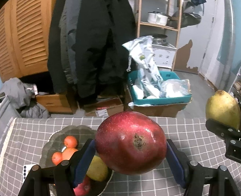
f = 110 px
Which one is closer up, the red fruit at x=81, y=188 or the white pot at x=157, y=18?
Pretty sure it's the red fruit.
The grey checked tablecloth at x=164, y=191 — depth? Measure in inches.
Around 8.4 inches.
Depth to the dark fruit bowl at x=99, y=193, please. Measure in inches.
7.4 inches from the camera.
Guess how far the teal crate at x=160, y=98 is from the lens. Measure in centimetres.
Its depth is about 59.6 centimetres.
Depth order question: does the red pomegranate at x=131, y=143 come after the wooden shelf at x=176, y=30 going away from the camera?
no
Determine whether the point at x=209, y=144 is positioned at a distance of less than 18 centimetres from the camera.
no
